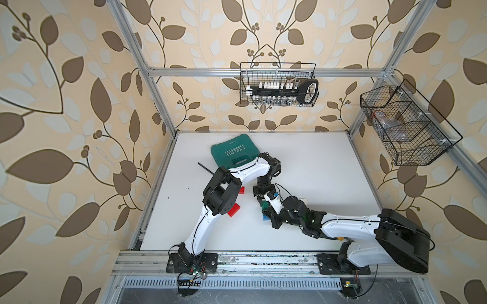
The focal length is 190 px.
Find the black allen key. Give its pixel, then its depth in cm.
(211, 172), 103.5 cm
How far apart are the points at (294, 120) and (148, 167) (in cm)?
89.7
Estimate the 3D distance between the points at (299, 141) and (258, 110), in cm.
32.4
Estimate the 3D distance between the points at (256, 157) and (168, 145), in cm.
76.8
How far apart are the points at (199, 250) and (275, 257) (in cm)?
32.8
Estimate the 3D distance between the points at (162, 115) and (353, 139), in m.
1.25
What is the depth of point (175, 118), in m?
1.19
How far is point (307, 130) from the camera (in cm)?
125.3
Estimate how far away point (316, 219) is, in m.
0.64
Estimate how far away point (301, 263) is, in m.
0.76
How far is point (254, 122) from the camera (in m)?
1.20
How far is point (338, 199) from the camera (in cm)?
93.3
